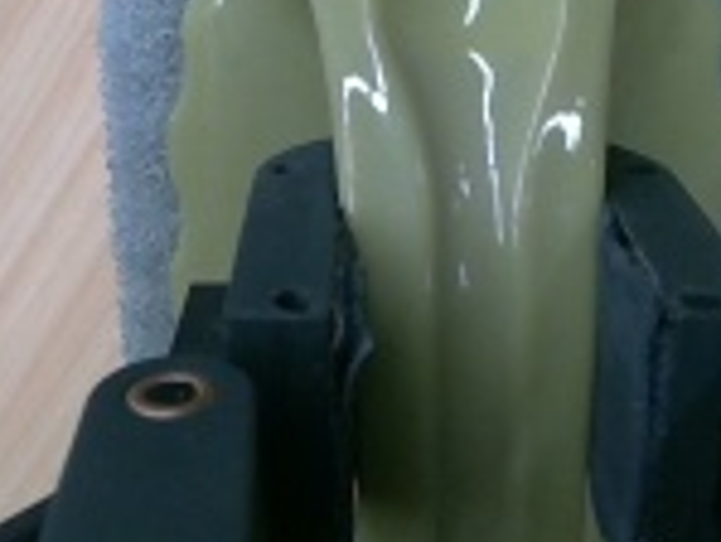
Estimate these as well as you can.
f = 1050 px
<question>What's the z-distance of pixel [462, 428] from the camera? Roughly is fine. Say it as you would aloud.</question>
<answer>Nine centimetres</answer>
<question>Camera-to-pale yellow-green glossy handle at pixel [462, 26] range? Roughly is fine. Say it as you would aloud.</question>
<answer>Nine centimetres</answer>
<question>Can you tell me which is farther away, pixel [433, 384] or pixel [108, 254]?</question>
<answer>Pixel [108, 254]</answer>
